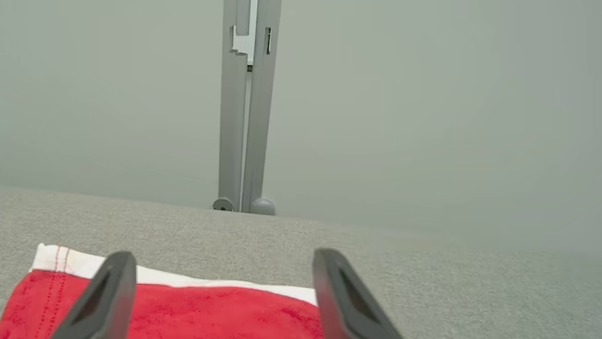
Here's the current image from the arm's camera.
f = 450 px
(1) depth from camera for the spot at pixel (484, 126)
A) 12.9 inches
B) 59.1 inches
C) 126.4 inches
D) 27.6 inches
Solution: D)
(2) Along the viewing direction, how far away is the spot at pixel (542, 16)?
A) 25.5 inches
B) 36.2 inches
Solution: A)
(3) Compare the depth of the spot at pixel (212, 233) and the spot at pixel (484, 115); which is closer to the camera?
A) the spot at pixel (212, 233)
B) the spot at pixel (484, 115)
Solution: A)
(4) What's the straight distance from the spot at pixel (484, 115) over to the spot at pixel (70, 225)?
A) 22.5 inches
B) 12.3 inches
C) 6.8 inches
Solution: A)
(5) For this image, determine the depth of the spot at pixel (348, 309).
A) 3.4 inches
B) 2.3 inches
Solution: A)
